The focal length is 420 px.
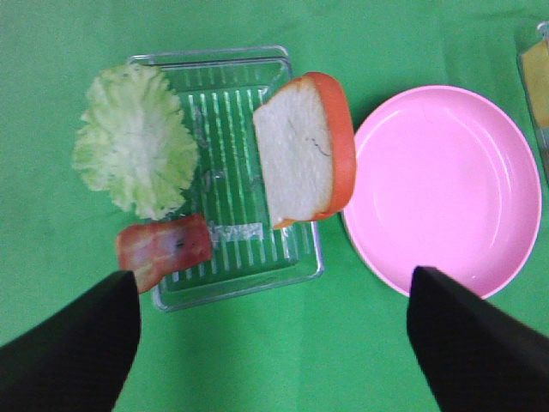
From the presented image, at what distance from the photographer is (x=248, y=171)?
0.39 metres

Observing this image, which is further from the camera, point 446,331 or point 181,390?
point 181,390

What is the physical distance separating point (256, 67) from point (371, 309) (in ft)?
0.80

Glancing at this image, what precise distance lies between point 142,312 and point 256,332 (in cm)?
9.8

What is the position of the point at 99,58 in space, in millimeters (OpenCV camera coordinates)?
(-150, -112, 371)

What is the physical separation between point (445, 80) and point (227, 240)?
0.28 m

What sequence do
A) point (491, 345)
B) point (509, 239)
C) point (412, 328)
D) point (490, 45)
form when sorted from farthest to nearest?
point (490, 45) → point (509, 239) → point (412, 328) → point (491, 345)

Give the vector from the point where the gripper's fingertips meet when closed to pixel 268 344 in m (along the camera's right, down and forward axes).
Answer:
(-0.003, 0.106, 0.252)

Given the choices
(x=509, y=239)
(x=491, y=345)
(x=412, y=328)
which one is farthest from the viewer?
(x=509, y=239)

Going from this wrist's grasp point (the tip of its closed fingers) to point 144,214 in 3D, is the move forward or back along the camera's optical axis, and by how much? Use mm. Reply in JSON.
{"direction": "forward", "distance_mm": 187}

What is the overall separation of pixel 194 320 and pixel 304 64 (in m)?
0.26

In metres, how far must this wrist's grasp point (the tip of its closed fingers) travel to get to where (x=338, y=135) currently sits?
0.16

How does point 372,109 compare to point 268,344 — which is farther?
point 372,109

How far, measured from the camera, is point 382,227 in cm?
40.6

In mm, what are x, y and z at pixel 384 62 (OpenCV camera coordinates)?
(115, -128, 437)

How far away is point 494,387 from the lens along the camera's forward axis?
0.08 m

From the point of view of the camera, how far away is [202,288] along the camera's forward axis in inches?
14.30

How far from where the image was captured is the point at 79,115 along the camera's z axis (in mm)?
360

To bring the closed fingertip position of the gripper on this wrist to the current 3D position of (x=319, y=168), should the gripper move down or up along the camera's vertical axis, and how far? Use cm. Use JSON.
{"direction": "up", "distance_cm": 4.4}

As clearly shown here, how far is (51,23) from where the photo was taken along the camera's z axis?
366 mm

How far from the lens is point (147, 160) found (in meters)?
0.32

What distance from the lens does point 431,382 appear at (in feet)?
0.36

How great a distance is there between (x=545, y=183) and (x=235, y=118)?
1.128 ft

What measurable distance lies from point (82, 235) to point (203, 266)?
0.10 meters

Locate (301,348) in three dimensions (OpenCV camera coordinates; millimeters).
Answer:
(26, 143, 379)

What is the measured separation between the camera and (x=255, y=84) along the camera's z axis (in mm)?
396
